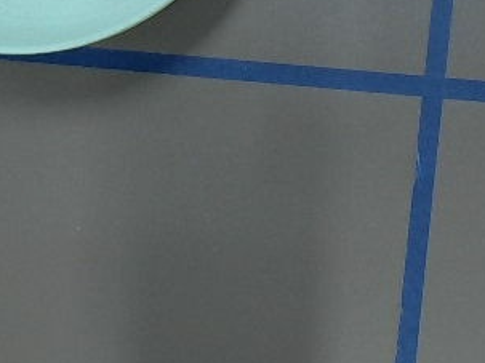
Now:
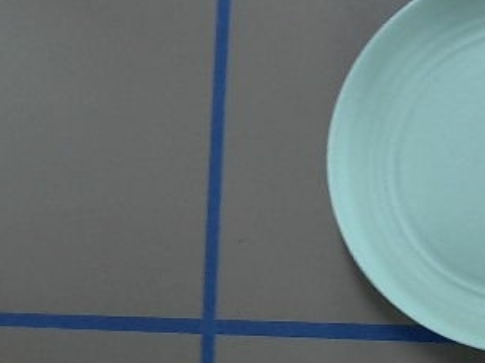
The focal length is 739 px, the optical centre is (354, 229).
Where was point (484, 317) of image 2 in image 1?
out of view
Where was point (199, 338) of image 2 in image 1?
out of view
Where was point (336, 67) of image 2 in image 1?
out of view
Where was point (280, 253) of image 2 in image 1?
out of view
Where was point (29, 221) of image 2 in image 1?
out of view
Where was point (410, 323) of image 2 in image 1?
out of view
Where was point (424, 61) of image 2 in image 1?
out of view
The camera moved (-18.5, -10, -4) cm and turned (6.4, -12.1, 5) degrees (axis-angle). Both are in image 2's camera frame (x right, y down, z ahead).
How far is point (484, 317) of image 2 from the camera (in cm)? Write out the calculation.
Same point in image 1: out of view, so can't triangulate
Depth ≈ 43.2 cm
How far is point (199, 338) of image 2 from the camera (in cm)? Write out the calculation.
Same point in image 1: out of view, so can't triangulate
Depth ≈ 49.6 cm
